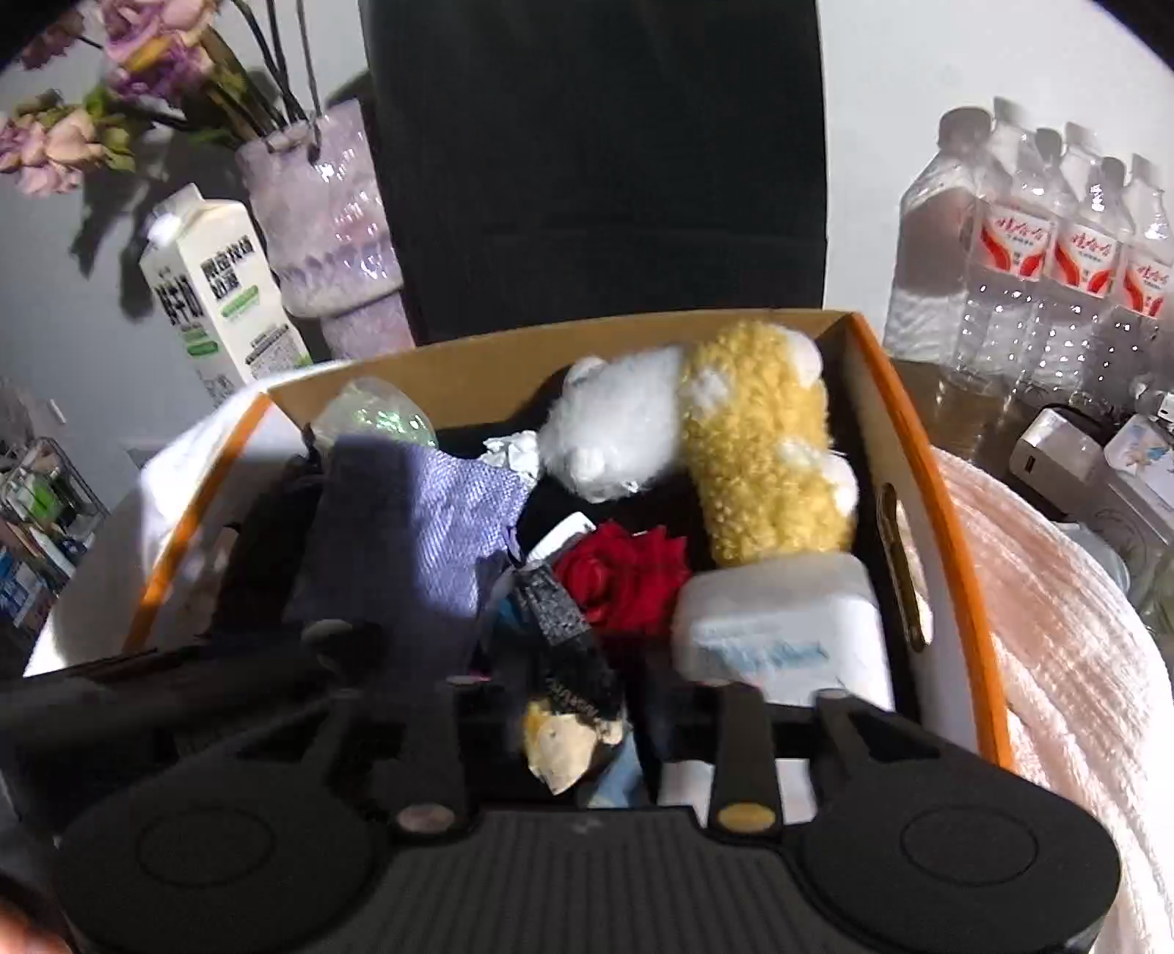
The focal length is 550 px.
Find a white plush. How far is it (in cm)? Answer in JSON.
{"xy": [609, 435], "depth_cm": 20.4}
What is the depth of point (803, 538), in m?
0.162
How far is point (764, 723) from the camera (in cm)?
7.9
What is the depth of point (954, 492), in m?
0.201
